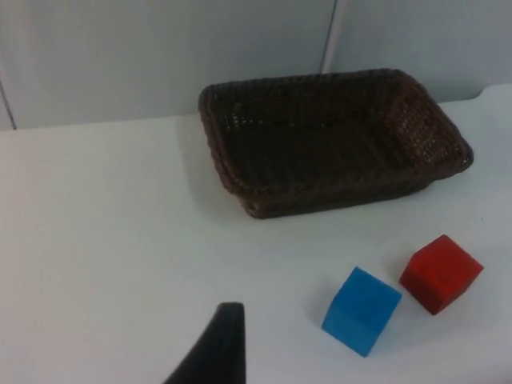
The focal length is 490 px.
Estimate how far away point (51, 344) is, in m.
0.440
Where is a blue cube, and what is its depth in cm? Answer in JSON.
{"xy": [360, 312], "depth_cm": 43.1}
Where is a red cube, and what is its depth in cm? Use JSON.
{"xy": [440, 272], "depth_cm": 47.0}
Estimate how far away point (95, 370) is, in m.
0.428
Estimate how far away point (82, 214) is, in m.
0.540
